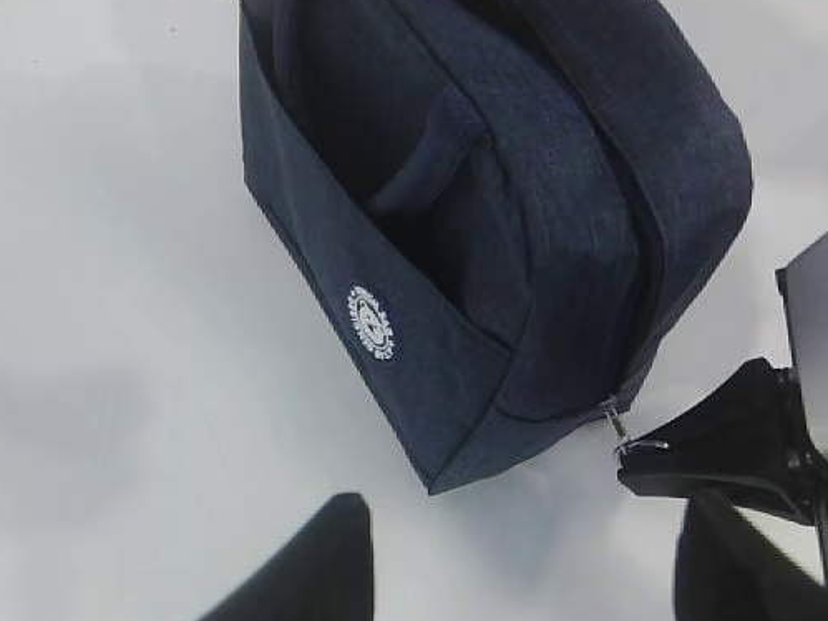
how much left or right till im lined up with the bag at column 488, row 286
Relative to the jaws, the side-to-side position of the bag at column 488, row 286 is 1.0 cm left.
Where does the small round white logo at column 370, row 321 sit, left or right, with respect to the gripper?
From the hand's current position, the small round white logo at column 370, row 321 is to the left.
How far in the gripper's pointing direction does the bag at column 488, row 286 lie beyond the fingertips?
The remaining forward travel before the fingers are even with the bag at column 488, row 286 is 14.1 cm.
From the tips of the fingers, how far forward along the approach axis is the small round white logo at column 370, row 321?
Counting only the direction the gripper points, the small round white logo at column 370, row 321 is ahead of the jaw tips by 20.7 cm.
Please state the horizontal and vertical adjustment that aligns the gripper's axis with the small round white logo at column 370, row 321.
To center the small round white logo at column 370, row 321 on the tool axis, the gripper moves 6.0 cm left and 4.0 cm down.
